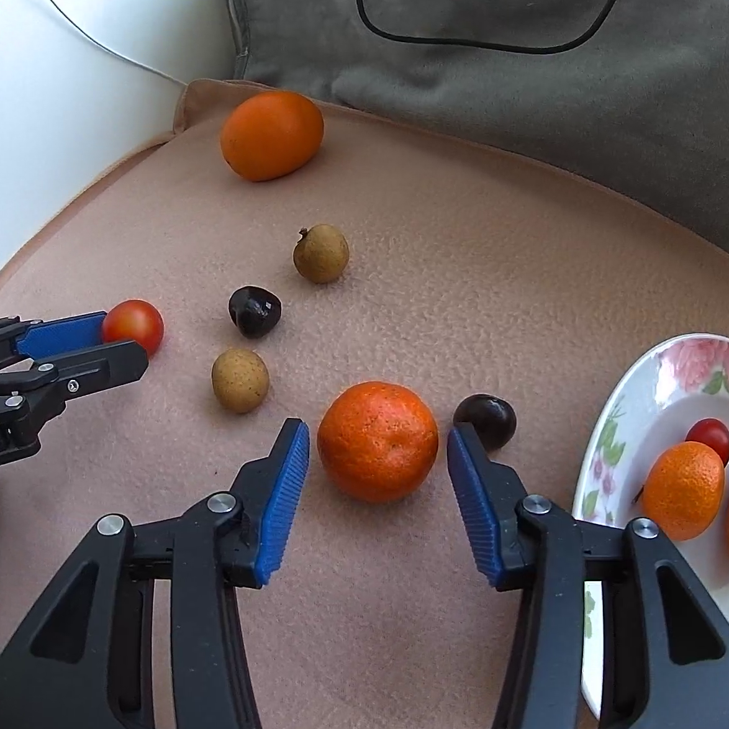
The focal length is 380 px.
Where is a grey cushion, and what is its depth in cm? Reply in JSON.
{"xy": [558, 85], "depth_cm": 16.8}
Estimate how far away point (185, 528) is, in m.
0.065
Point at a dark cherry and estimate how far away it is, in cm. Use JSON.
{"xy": [487, 420], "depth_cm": 12.8}
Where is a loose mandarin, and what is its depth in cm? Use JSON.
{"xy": [378, 440], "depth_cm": 11.3}
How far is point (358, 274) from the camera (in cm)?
19.2
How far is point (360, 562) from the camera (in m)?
0.116
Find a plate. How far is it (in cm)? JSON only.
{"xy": [676, 371], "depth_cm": 12.3}
